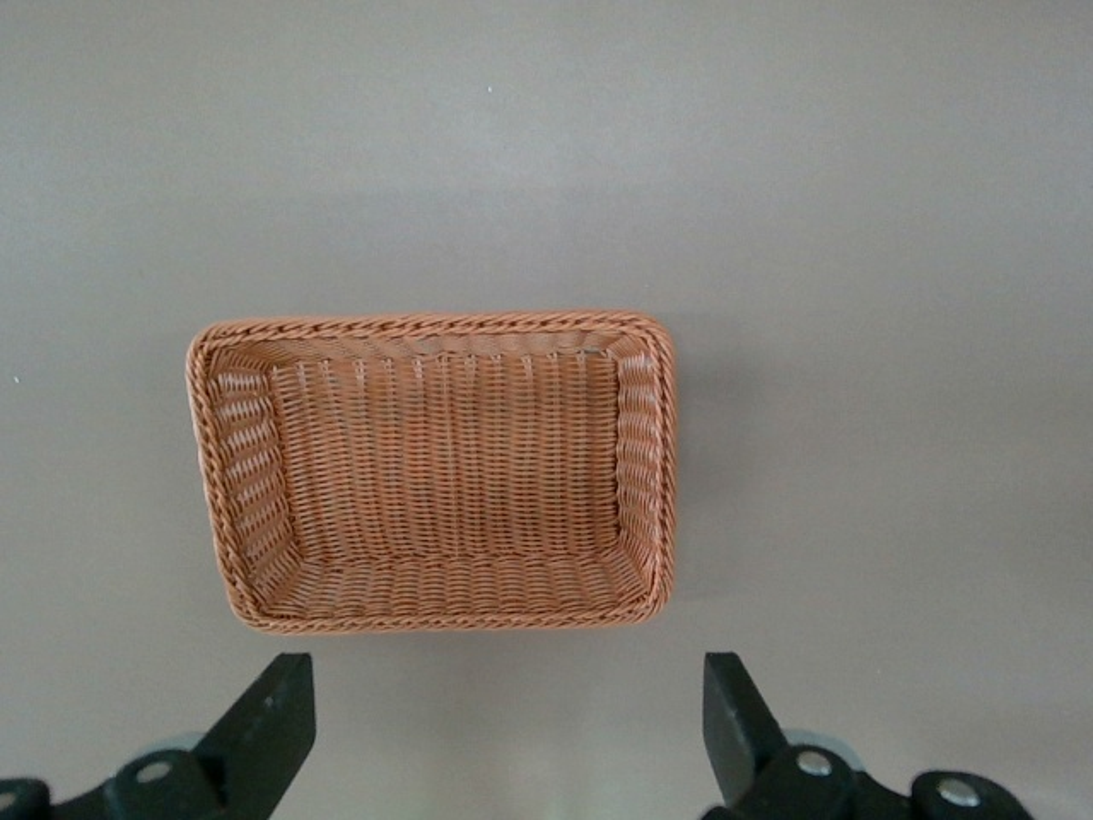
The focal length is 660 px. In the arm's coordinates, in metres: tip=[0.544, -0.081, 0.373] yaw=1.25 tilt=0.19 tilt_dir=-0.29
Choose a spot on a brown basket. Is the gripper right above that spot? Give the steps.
Brown basket: pixel (412, 470)
Where the gripper would land: (535, 368)
Offset right in the picture ≈ -0.102 m
Offset up in the picture ≈ -0.083 m
Picture right, in the arm's axes = (cos(yaw), sin(yaw)) = (cos(1.25), sin(1.25)) = (0.315, 0.949)
Picture up, in the arm's axes = (-sin(yaw), cos(yaw)) = (-0.949, 0.315)
Move = offset right × picture right + offset up × picture up = -0.102 × (0.315, 0.949) + (-0.083) × (-0.949, 0.315) = (0.047, -0.123) m
New position = tip + move = (0.544, -0.081) + (0.047, -0.123) = (0.591, -0.204) m
Distance to move = √(0.047² + (-0.123)²) = 0.132 m
Lined up (within 0.02 m)? 0.132 ≥ 0.02, so no
